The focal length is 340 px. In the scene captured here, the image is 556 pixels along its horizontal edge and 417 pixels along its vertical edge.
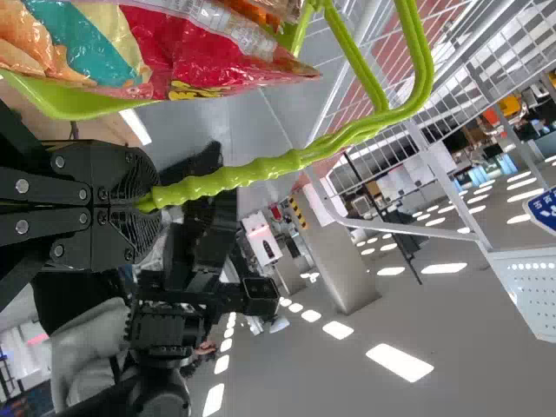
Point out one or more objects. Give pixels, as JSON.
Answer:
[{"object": "green handle", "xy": [261, 169]}]

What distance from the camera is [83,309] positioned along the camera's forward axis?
136.2 centimetres
